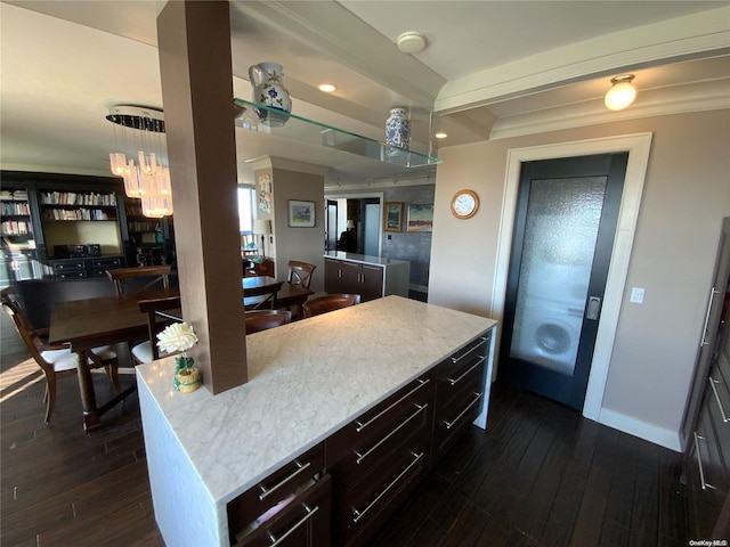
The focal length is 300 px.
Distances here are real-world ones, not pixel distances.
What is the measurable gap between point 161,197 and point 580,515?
4096 mm

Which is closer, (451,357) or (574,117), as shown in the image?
(451,357)

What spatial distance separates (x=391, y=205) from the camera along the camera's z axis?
677 cm

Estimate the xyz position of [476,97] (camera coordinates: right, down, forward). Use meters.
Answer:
(0.64, -1.02, 1.70)

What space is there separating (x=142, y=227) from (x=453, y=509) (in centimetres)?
752

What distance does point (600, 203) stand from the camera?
2.18 metres

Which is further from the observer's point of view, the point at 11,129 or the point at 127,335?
the point at 11,129

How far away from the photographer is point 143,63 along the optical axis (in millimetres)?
1744

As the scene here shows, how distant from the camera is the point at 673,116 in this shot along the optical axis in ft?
6.09

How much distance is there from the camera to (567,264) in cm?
236

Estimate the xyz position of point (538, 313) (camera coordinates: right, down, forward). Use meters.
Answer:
(1.50, 0.35, 2.55)

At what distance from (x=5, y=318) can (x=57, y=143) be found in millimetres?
2582

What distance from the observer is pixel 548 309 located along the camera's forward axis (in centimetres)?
251

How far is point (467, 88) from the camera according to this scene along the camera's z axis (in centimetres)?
173

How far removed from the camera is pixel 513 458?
1949 mm

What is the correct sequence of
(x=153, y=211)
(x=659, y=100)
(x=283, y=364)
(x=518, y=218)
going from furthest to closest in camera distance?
(x=153, y=211) > (x=518, y=218) > (x=659, y=100) > (x=283, y=364)

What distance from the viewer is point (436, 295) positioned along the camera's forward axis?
3.01 m

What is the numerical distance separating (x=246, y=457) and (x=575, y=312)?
2554 millimetres

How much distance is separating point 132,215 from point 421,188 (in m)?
6.12

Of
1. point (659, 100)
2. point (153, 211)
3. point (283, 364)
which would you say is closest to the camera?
point (283, 364)

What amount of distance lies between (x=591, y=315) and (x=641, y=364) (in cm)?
43

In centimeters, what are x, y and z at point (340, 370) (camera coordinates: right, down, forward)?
(-11, 44, 135)

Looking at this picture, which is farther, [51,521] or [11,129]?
[11,129]
